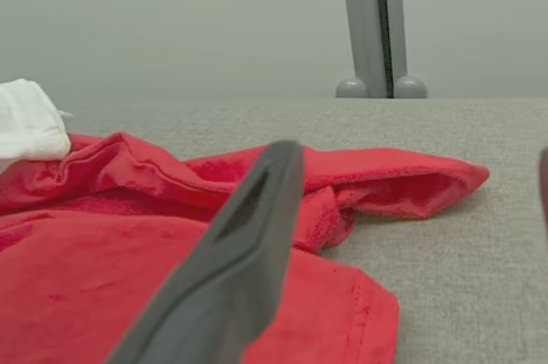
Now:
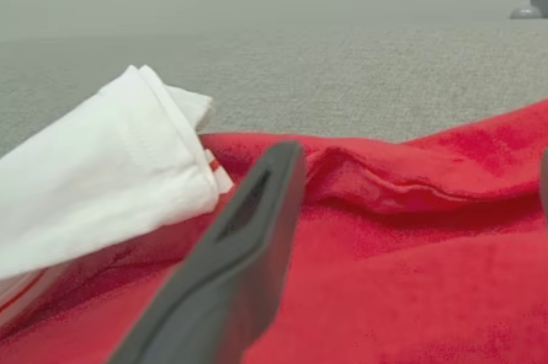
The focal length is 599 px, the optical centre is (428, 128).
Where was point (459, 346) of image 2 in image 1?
out of view
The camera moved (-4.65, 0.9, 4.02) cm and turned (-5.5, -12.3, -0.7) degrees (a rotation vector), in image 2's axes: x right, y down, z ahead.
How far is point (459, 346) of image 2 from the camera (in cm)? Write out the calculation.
In image 1: out of view, so can't triangulate
Estimated depth ≈ 16.7 cm
